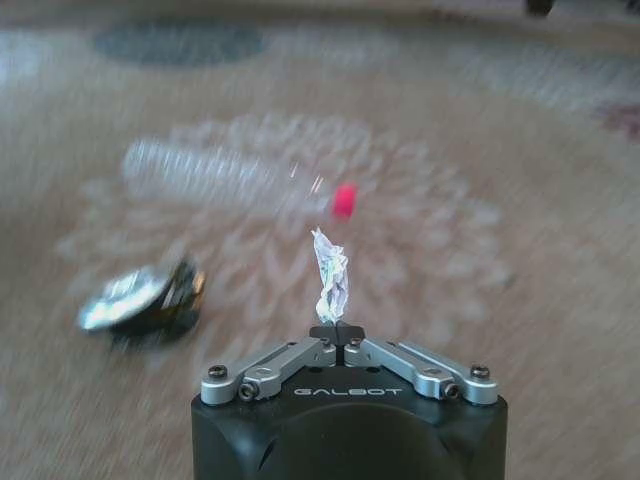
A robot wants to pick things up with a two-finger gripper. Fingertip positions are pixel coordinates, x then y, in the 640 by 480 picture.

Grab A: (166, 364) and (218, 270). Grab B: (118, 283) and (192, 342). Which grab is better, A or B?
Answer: B

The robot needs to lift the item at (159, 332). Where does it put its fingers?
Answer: [[136, 355], [199, 265]]

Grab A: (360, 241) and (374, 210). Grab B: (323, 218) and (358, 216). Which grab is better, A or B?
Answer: B

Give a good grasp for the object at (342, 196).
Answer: [[320, 215], [362, 221]]

